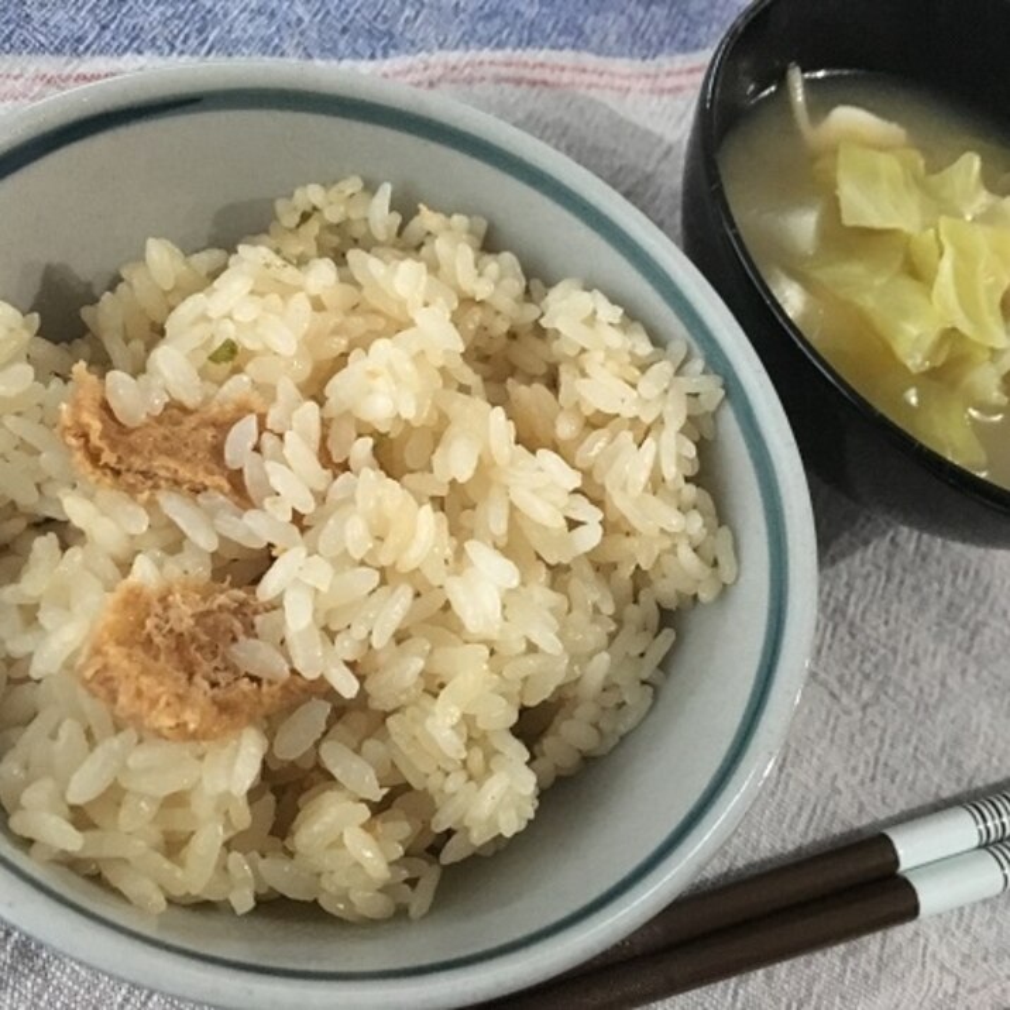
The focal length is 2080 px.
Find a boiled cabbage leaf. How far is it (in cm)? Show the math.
Pixel: (880, 189)
Edges: (838, 161), (930, 222)
Size in pixels = √((930 - 838)² + (222 - 161)²) = 110 px
Physical size ≈ 2.0 cm
Distance = focal length × physical size / size in pixels = 2080 × 2.0 / 110 = 37.8 cm
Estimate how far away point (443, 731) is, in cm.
29.3
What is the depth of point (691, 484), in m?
0.324
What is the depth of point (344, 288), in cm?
32.2
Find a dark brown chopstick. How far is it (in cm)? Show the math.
Pixel: (756, 897)
Edges: (570, 974), (892, 849)
Size in pixels = √((892 - 570)² + (974 - 849)²) = 345 px
Physical size ≈ 5.5 cm
Distance = focal length × physical size / size in pixels = 2080 × 5.5 / 345 = 33.2 cm
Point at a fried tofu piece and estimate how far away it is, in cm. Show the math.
Pixel: (184, 662)
Edges: (93, 634), (325, 693)
Size in pixels = √((325 - 93)² + (693 - 634)²) = 239 px
Physical size ≈ 3.3 cm
Distance = focal length × physical size / size in pixels = 2080 × 3.3 / 239 = 28.7 cm
